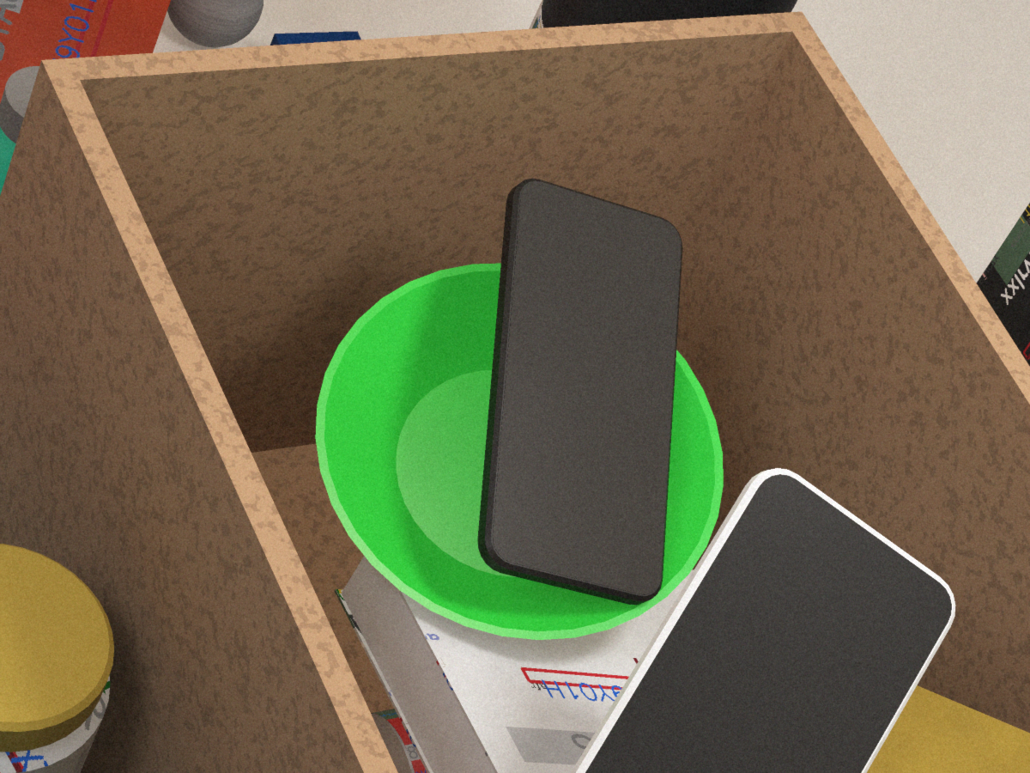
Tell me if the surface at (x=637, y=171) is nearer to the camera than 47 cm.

No.

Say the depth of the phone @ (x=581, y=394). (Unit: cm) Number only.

100.3

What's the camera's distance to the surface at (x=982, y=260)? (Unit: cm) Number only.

139.4

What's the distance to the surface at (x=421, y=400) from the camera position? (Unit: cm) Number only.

103.9

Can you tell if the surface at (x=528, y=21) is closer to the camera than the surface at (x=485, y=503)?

No.

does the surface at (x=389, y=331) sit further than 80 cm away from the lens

Yes.

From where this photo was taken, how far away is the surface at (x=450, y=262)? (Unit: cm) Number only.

111.6

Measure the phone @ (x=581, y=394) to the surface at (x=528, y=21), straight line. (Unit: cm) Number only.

43.0

